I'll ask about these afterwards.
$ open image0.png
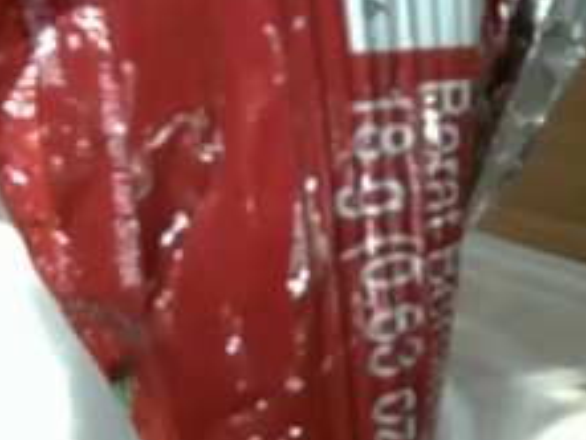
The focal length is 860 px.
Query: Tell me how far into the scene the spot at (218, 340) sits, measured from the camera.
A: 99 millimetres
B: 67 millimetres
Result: B: 67 millimetres
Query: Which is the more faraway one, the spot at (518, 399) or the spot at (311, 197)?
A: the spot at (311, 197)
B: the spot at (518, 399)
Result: B: the spot at (518, 399)
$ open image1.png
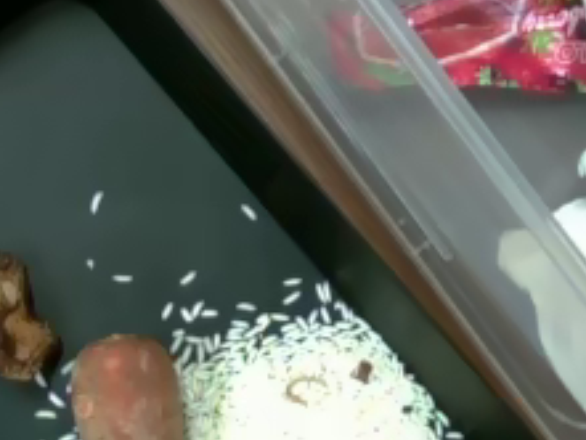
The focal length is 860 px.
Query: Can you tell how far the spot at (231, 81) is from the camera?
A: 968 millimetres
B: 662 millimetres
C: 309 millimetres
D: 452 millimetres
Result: C: 309 millimetres
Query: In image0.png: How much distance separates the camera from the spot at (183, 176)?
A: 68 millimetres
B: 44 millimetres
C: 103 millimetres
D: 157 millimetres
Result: A: 68 millimetres
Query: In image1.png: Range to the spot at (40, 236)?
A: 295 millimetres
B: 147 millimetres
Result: A: 295 millimetres
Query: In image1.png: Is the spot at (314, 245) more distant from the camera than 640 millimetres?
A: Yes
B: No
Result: B: No
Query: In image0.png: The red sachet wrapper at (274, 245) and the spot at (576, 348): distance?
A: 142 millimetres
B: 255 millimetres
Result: B: 255 millimetres
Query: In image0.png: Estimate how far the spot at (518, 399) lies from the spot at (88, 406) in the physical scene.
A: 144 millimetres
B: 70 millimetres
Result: A: 144 millimetres
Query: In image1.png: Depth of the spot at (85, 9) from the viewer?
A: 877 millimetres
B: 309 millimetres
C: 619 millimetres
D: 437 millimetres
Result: B: 309 millimetres
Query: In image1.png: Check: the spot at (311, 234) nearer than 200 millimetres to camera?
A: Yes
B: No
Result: B: No
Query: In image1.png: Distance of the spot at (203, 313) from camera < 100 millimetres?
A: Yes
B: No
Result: B: No
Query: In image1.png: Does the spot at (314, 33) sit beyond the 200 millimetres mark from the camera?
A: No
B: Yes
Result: B: Yes
